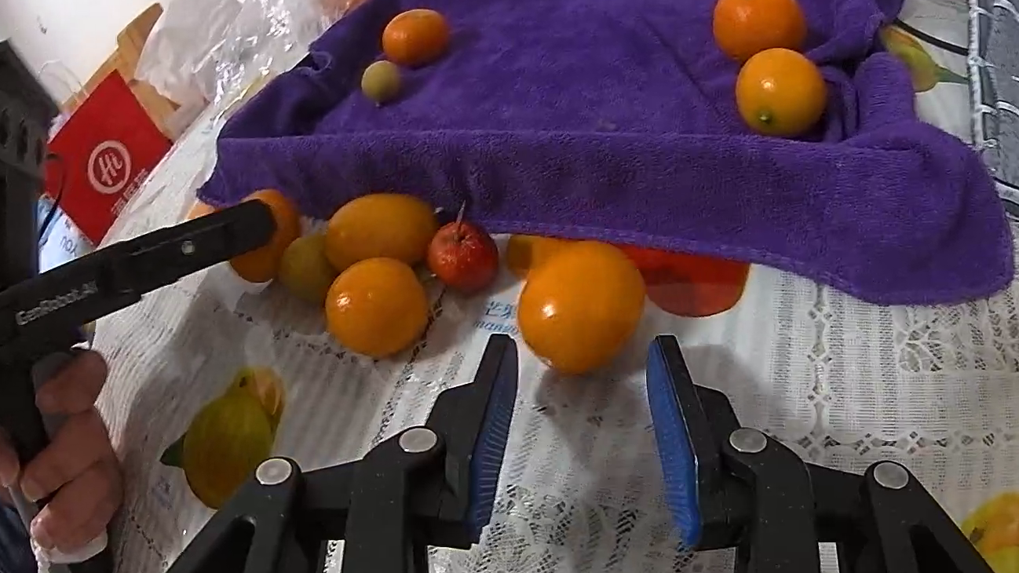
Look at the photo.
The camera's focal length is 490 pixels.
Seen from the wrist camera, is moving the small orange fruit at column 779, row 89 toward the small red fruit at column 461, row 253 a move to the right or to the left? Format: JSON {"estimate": "left"}
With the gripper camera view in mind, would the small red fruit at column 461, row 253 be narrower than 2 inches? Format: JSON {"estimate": true}
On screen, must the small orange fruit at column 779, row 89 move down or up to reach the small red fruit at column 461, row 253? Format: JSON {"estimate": "down"}
